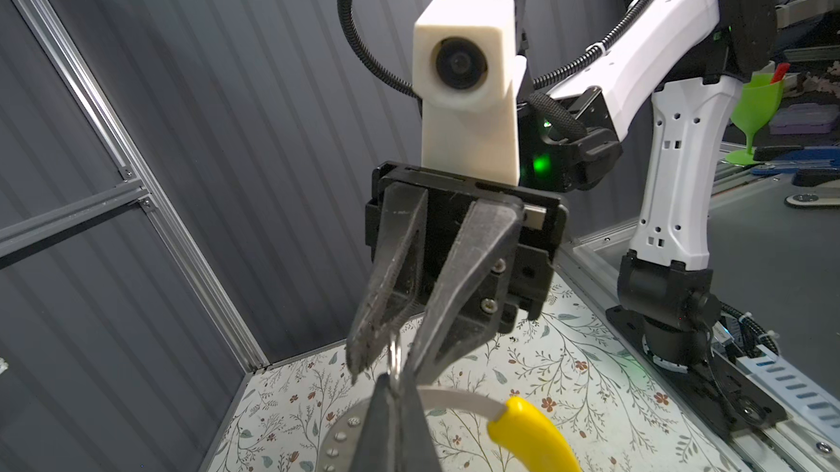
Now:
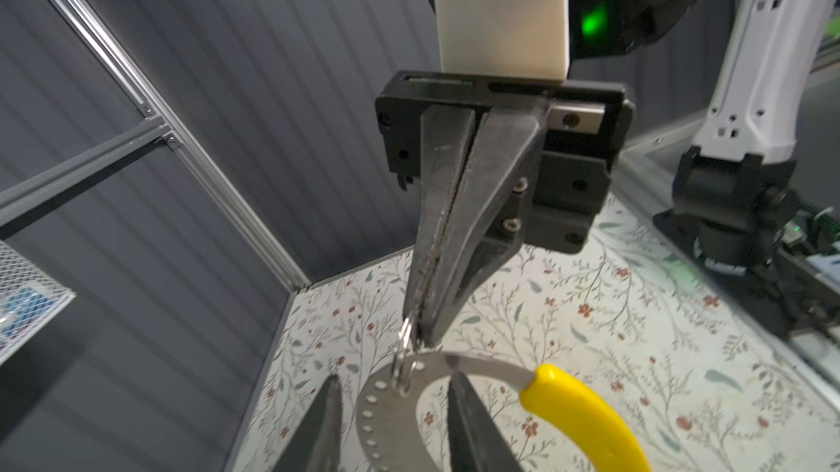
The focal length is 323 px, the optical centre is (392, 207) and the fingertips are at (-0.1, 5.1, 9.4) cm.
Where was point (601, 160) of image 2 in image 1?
[544, 251]
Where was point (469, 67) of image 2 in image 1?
[443, 165]
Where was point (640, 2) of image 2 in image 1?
[576, 156]
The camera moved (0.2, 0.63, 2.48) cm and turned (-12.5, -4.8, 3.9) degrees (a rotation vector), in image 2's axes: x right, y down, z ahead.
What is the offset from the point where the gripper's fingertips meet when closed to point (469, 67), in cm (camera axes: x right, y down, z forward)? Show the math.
Same point in image 1: (443, 165)
Lens distortion: small, but non-square pixels can throw off triangulation
Depth by eye ≈ 14.1 cm
Right of the camera ≈ 3.3 cm
Down from the camera ≈ -5.8 cm
Offset = (right, down, depth) - fingertips = (3.3, -5.8, 14.1) - (-0.1, 5.1, 9.4) = (3.4, -10.9, 4.7) cm
Between the fingers? no
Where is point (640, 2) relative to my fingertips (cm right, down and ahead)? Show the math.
Same point in image 1: (576, 156)
Lens distortion: small, but non-square pixels can throw off triangulation
Depth by eye ≈ 17.4 cm
Right of the camera ≈ 13.4 cm
Down from the camera ≈ -10.4 cm
Offset = (right, down, depth) - fingertips = (13.4, -10.4, 17.4) - (-0.1, 5.1, 9.4) = (13.5, -15.5, 8.0) cm
Between the fingers? no
